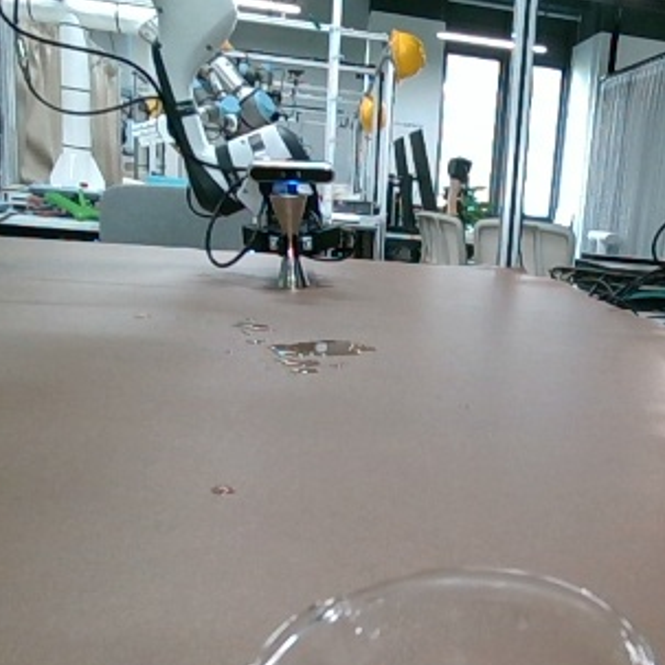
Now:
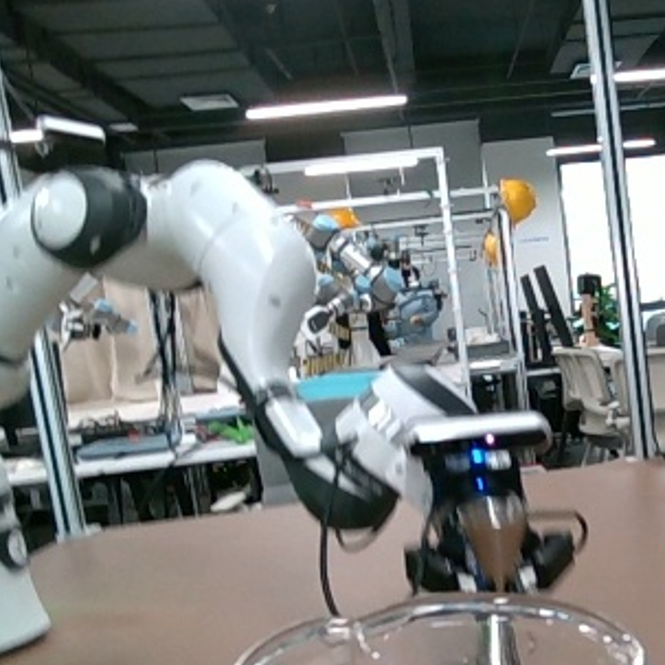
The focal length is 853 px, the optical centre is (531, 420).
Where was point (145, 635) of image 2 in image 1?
[0, 272]
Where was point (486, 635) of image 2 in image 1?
moved
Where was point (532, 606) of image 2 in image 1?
moved
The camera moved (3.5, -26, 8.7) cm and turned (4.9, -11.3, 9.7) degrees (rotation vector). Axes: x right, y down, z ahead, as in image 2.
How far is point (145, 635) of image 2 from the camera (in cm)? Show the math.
Match in image 1: (0, 272)
Lens distortion: too large to triangulate
Depth ≈ 104.6 cm
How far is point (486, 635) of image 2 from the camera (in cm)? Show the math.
Match in image 1: it moved, so can't triangulate
Depth ≈ 13.5 cm
